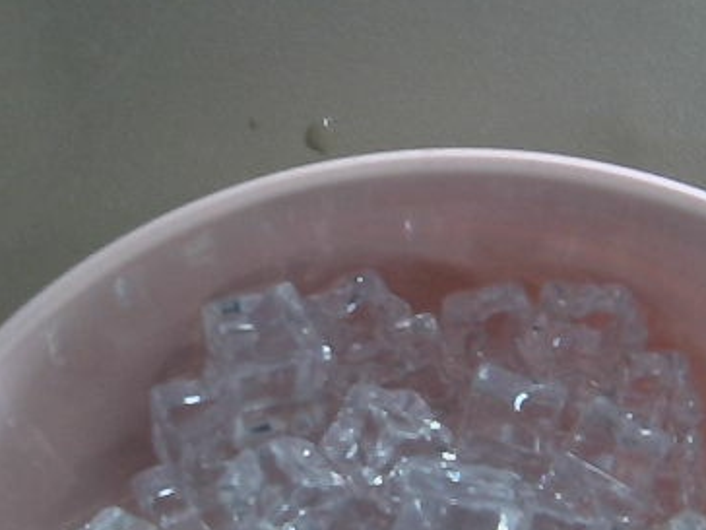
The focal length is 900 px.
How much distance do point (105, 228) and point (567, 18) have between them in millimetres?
130

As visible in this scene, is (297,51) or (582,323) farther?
(297,51)

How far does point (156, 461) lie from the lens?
0.197 m

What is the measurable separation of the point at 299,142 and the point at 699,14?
10.5cm

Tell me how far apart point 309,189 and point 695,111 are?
0.134 m

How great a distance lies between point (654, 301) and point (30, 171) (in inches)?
6.28

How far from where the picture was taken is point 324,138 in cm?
23.1

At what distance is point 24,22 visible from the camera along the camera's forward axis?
9.27 inches

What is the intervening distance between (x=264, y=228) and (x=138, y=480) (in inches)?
3.11

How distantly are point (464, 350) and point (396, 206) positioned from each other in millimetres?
51

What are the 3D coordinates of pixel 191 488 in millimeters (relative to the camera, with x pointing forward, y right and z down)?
(193, -35, 48)

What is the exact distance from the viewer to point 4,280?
237mm

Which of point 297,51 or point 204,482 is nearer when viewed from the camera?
point 204,482

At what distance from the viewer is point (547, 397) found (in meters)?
0.185

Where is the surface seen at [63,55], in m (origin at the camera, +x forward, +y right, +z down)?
(0.235, -0.076, -0.055)

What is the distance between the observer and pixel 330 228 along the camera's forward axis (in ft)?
0.513

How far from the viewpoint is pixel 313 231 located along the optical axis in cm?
15.7

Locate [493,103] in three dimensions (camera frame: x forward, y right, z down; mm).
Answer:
(229, 36, -41)

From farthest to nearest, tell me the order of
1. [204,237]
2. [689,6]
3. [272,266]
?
[689,6] > [272,266] > [204,237]

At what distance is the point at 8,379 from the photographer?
0.468ft

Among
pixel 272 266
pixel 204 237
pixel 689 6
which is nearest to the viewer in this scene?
pixel 204 237

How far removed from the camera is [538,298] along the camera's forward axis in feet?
0.611
